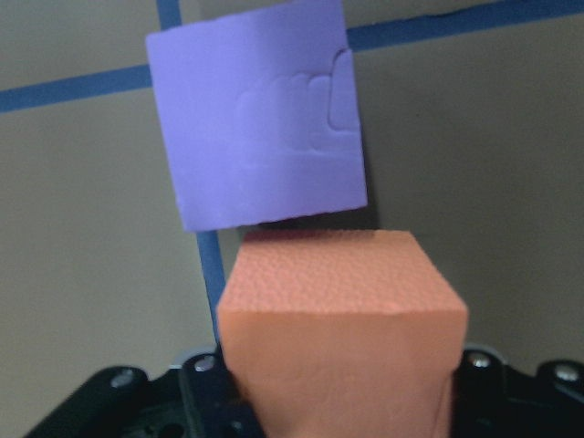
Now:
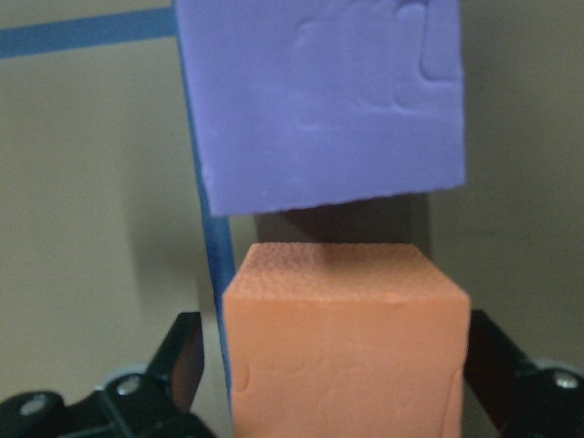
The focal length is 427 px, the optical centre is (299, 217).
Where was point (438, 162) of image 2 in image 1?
[346, 190]
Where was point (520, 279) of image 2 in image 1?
[460, 275]
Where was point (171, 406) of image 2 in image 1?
on the gripper
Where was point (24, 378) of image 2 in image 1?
[61, 358]
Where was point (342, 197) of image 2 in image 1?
[276, 217]
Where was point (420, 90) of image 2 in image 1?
[329, 138]
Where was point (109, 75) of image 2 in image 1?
[119, 116]
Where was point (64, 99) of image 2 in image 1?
[86, 136]
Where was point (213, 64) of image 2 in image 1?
[180, 123]
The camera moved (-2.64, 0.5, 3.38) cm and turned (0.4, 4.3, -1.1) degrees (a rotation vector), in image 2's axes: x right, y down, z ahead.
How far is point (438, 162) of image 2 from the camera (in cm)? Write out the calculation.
In image 1: (346, 190)
Lens distortion: small
With the camera's turn undone = (346, 190) rotated by (-0.4, -4.3, 1.1) degrees = (314, 194)
Shift in x = 314 - 438 = -124 px
Pixels from centre = 314 - 299 = 15 px
Depth = (focal length · move right - pixels from centre · move ahead) / shift = (427 · (-2.64) - 15 · 3.38) / (-124) = (-1127.28 - 50.7) / (-124) = -1177.98 / (-124) = 9.5 cm
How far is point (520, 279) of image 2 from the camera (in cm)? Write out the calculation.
In image 1: (460, 275)
Lens distortion: small
With the camera's turn undone = (460, 275) rotated by (-0.4, -4.3, 1.1) degrees = (423, 279)
Shift in x = 423 - 520 = -97 px
Pixels from centre = 423 - 299 = 124 px
Depth = (focal length · move right - pixels from centre · move ahead) / shift = (427 · (-2.64) - 124 · 3.38) / (-97) = (-1127.28 - 419.12) / (-97) = -1546.4 / (-97) = 15.9 cm
